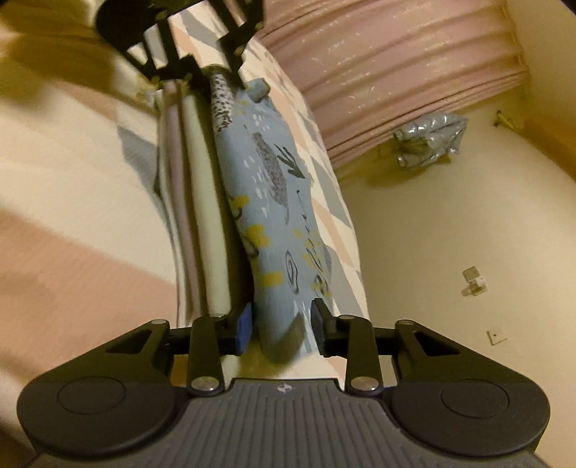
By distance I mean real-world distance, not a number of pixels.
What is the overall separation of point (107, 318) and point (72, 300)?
2.2 cm

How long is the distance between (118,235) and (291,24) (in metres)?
2.04

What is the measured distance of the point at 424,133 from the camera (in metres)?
1.79

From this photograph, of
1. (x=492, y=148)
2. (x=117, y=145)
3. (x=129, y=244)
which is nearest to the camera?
(x=129, y=244)

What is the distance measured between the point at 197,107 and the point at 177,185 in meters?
0.08

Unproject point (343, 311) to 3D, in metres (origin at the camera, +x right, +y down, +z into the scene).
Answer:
(0.097, 0.117, 0.424)

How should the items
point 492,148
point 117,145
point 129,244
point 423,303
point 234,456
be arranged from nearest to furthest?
point 234,456 → point 129,244 → point 117,145 → point 423,303 → point 492,148

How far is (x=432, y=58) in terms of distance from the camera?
61.80 inches

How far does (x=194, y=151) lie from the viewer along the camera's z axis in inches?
6.89

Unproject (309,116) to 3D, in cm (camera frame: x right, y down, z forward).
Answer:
(12.2, -64.5, 127.7)

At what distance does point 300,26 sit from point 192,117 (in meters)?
1.94

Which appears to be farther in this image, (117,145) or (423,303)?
(423,303)

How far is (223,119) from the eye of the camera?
18.6cm

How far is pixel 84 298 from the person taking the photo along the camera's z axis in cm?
10.5

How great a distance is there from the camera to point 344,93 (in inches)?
73.11

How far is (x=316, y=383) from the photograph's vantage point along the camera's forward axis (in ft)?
0.18

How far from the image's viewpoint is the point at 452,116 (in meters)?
1.78

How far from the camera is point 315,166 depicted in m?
0.67

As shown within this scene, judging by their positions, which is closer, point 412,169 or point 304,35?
point 304,35

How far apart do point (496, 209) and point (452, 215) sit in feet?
1.18

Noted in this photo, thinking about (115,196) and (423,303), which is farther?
(423,303)

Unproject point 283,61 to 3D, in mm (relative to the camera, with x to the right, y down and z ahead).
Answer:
(-15, -1340, 1662)

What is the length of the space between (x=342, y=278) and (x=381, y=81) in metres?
1.97
